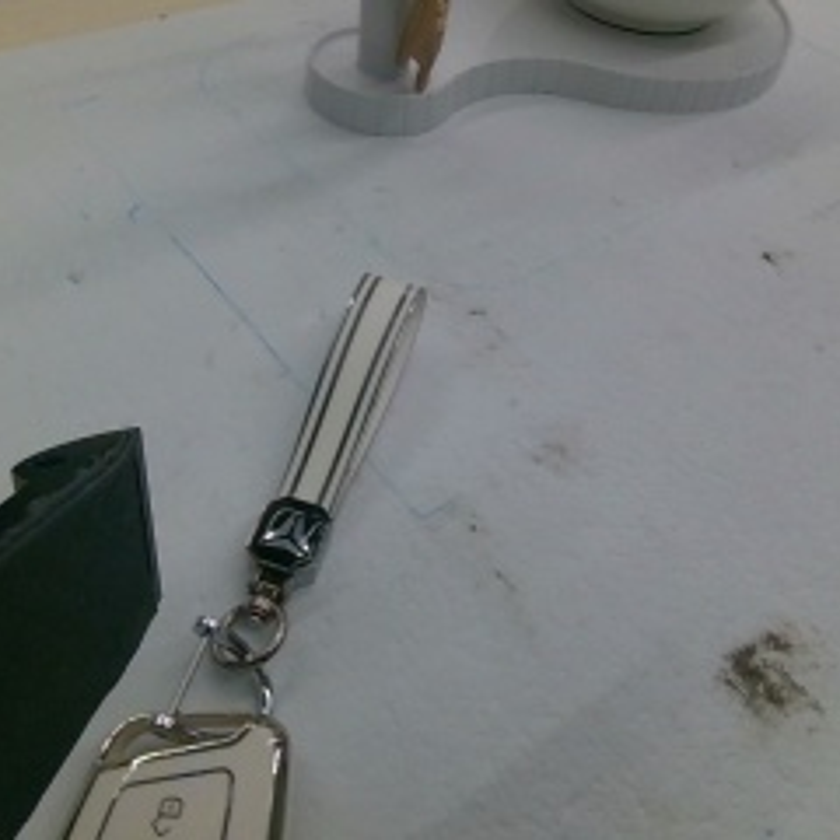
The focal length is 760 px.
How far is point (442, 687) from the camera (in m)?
0.165
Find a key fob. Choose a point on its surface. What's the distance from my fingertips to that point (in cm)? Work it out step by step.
Where the fingertips would meet: at (499, 470), depth ≈ 11.4 cm
Key fob: at (190, 778), depth ≈ 13.4 cm
Forward = object depth − fingertip depth = 13.4 − 11.4 = 2.0 cm
Right of the fingertips ≈ -5.3 cm
Down from the fingertips ≈ 5.6 cm
Distance = √(forward² + right² + down²) = √(2.0² + (-5.3)² + 5.6²) = 8.0 cm
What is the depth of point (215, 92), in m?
0.294
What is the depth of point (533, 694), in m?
0.166
